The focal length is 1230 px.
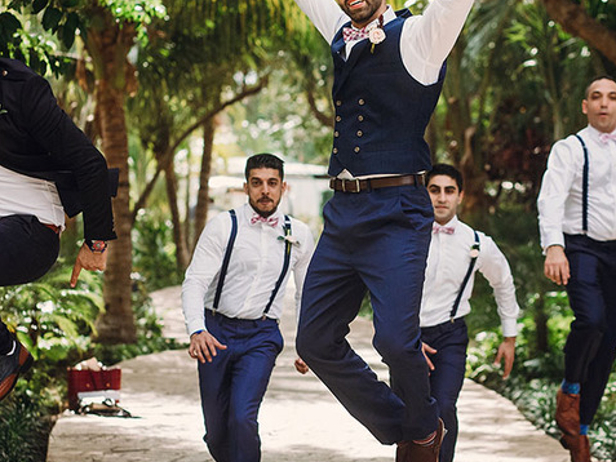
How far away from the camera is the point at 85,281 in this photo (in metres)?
14.3

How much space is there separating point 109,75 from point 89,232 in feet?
28.8

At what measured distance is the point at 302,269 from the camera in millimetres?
6717

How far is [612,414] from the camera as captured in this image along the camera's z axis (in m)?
9.91

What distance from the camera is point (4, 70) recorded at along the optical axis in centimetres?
533

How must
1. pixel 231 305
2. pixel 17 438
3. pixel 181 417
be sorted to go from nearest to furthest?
pixel 231 305 < pixel 17 438 < pixel 181 417

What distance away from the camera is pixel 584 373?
7.21 meters

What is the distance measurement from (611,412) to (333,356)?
219 inches

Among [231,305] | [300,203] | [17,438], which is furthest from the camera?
[300,203]

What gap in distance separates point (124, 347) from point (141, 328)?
6.20ft

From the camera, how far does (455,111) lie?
19834mm

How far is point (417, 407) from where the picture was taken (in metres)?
5.27

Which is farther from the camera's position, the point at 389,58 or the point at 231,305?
the point at 231,305

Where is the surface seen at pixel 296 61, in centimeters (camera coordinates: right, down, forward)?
(-22, -319, 2325)

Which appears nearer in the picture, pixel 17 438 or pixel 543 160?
pixel 17 438

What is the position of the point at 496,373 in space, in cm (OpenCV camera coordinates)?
(201, 152, 1311)

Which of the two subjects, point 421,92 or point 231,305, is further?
point 231,305

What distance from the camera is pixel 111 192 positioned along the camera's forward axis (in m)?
5.39

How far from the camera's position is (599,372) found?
7.28 metres

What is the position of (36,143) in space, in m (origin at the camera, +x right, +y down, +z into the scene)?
(-1.15, -0.37, 5.30)

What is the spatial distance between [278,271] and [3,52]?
6.28 ft

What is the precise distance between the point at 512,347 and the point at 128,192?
27.3 ft

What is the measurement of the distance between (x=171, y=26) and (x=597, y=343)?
10.6 metres
